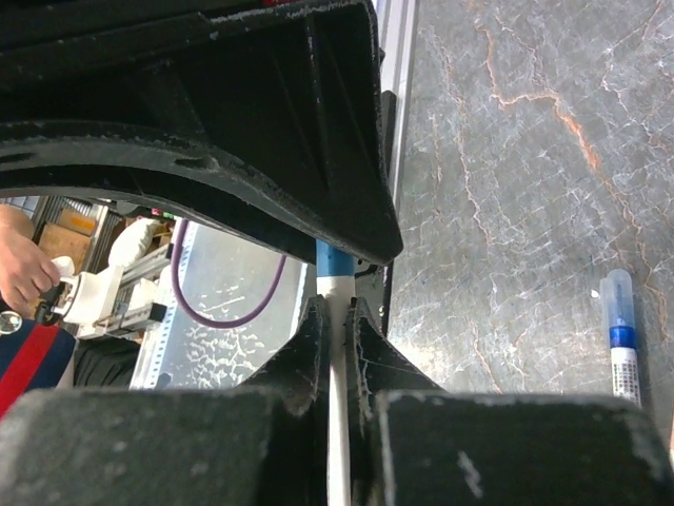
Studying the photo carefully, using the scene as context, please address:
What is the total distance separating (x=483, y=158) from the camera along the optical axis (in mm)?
351

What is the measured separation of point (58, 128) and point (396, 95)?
430 millimetres

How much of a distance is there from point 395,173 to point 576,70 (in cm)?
16.9

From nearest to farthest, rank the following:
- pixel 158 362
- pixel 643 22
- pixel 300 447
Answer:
pixel 300 447 → pixel 643 22 → pixel 158 362

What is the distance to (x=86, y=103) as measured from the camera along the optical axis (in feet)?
0.274

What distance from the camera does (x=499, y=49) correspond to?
37.8 centimetres

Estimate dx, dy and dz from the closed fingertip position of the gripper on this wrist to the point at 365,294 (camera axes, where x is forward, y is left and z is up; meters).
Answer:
(0.252, -0.024, -0.019)

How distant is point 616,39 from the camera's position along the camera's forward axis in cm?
29.7

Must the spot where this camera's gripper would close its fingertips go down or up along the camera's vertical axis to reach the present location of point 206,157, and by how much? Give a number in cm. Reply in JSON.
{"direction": "up", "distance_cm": 3.7}

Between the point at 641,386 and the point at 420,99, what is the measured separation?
1.023 feet

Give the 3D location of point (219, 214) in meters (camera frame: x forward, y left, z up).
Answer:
(0.142, 0.036, 0.012)

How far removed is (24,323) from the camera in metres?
0.948

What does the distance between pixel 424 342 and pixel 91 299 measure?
0.836 m

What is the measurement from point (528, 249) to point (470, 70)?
0.188m

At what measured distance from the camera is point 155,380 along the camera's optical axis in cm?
70.1

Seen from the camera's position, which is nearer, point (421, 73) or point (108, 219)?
point (421, 73)

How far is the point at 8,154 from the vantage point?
0.074 meters

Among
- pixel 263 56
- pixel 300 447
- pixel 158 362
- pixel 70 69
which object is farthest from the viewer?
pixel 158 362

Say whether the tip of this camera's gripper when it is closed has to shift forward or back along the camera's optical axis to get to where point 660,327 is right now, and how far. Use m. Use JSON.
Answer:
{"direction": "forward", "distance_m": 0.074}

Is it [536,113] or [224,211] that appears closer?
[224,211]

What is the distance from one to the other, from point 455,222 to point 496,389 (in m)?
0.130

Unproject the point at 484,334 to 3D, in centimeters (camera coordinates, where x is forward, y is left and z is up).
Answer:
(29.8, -9.8, -5.4)

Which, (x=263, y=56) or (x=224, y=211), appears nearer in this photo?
(x=263, y=56)

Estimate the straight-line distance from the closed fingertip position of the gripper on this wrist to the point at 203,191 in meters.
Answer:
0.056

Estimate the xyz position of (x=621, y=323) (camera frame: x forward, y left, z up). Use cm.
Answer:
(22.9, -14.6, -3.6)

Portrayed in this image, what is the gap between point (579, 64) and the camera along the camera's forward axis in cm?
31.3

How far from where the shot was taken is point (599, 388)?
0.773ft
